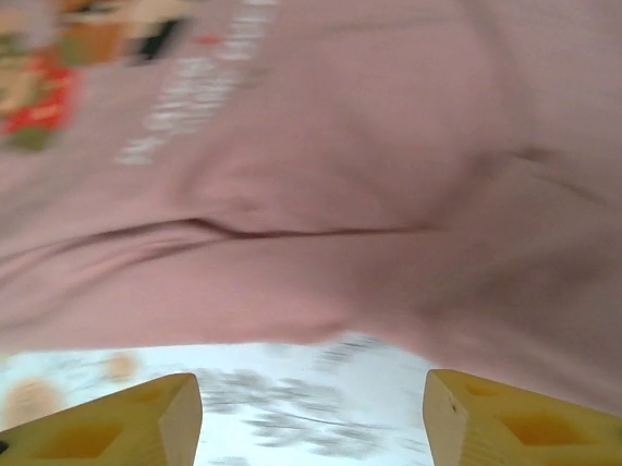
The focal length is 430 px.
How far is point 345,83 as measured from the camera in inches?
10.01

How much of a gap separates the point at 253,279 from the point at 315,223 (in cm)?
4.6

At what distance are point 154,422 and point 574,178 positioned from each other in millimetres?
239

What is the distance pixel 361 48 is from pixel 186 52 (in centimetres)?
11.2

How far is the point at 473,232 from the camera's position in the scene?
229 millimetres

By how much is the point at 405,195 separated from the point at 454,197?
0.087 feet

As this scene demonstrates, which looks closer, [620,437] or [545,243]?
[620,437]

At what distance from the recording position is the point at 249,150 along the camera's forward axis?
0.829ft

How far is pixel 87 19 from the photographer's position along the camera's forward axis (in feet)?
0.937

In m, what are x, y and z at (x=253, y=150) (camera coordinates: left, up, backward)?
(0.034, 0.049, -0.252)

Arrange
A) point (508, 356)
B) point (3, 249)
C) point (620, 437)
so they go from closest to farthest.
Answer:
point (620, 437) → point (508, 356) → point (3, 249)

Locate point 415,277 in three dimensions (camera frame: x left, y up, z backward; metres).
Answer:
(-0.056, -0.024, -0.228)

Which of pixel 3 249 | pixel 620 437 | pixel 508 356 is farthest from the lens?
pixel 3 249

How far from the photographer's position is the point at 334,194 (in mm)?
242

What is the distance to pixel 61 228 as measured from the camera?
0.257m

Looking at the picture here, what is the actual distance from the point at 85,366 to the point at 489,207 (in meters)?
0.242

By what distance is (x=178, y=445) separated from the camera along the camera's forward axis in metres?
0.080

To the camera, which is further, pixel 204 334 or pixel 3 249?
pixel 3 249

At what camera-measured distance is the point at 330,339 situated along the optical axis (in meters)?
0.226

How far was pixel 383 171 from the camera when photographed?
241 millimetres

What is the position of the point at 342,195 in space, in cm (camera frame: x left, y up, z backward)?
(-1.8, 2.1, -24.1)

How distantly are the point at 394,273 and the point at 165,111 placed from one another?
0.172 m

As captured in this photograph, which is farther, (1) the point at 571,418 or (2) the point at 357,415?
(2) the point at 357,415
